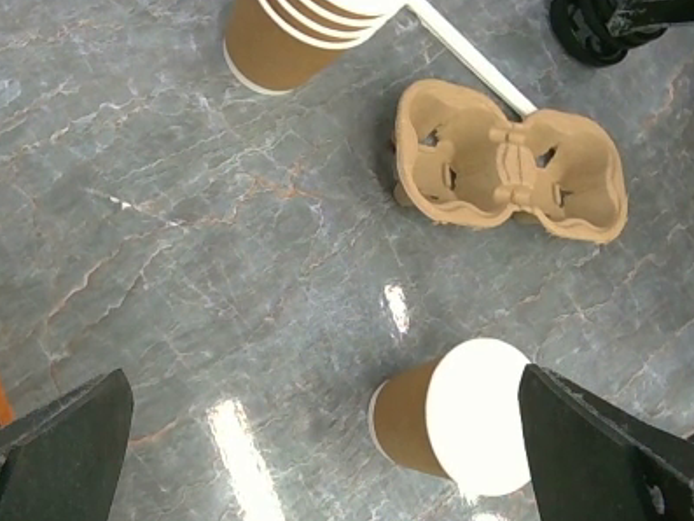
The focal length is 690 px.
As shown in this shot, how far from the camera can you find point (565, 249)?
576mm

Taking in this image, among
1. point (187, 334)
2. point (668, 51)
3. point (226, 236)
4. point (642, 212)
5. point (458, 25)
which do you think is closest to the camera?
point (187, 334)

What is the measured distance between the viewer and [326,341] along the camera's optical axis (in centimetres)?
45.4

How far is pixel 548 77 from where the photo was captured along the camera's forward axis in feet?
2.02

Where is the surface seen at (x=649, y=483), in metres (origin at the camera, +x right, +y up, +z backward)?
(0.040, -0.030, -0.090)

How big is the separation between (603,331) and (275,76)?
0.34 meters

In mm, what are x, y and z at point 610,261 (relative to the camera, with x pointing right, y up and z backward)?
(228, -1, -599)

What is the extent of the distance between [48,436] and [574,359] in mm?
504

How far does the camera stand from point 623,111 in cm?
65.3

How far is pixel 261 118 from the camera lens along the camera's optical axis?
471 millimetres

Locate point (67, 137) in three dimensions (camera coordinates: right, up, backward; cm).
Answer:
(-16.7, 7.3, -40.7)

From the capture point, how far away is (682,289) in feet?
2.08

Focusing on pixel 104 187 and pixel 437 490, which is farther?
pixel 437 490

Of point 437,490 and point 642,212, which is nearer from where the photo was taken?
point 437,490

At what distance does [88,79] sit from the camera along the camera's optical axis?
422 millimetres

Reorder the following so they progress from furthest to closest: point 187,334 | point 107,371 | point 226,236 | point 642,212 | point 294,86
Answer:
point 642,212 → point 294,86 → point 226,236 → point 187,334 → point 107,371

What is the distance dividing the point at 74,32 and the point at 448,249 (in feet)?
0.96

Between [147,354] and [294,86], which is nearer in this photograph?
[147,354]

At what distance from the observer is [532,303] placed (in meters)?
0.55

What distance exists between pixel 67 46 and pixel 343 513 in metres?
0.34

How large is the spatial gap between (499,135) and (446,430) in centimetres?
24.7

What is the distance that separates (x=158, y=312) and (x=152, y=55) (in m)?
0.17

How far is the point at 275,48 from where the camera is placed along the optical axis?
41.3cm
